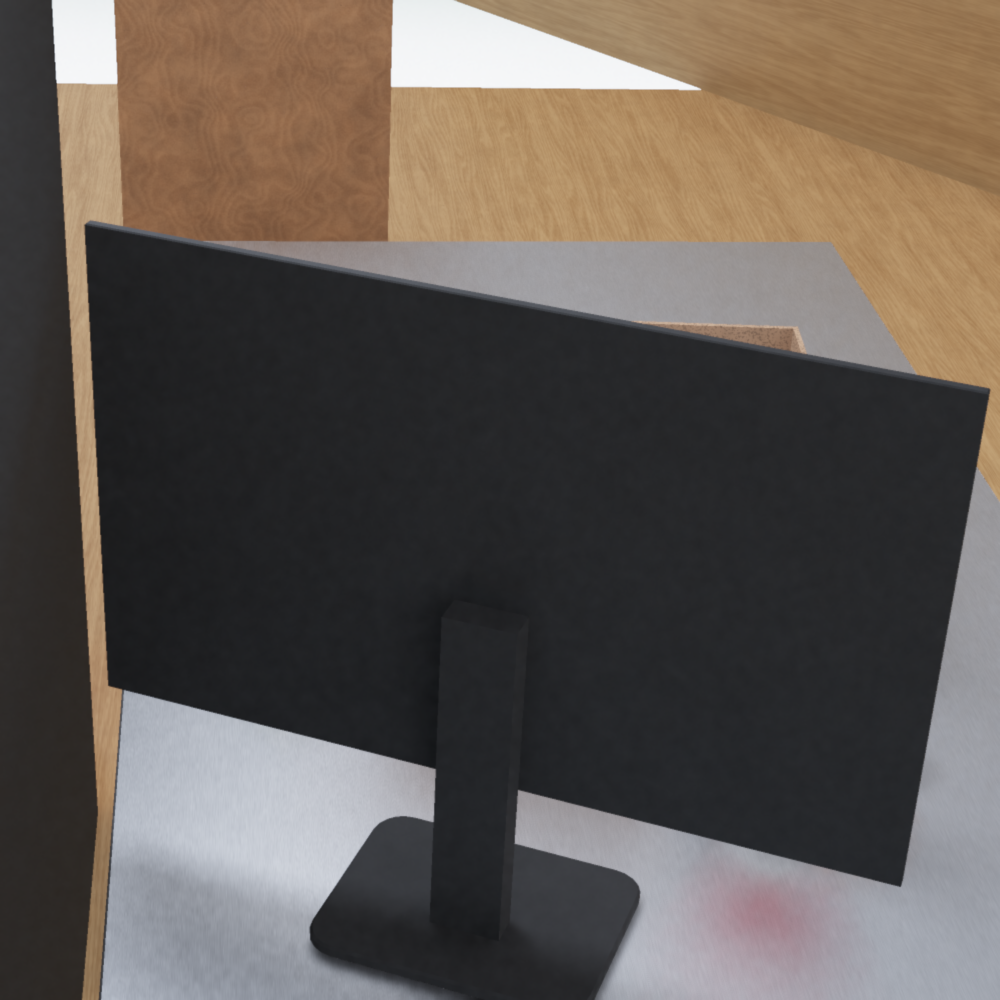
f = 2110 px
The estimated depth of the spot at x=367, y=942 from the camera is 1.56 m.
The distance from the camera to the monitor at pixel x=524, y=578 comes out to 1.44 m.
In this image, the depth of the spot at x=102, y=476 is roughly 1.53 m.
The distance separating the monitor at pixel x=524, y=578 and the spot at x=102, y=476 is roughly 0.32 m.
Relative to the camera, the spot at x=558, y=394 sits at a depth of 1.37 m.
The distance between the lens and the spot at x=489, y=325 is 1.36 m.
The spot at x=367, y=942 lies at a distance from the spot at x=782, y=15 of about 4.89 m.
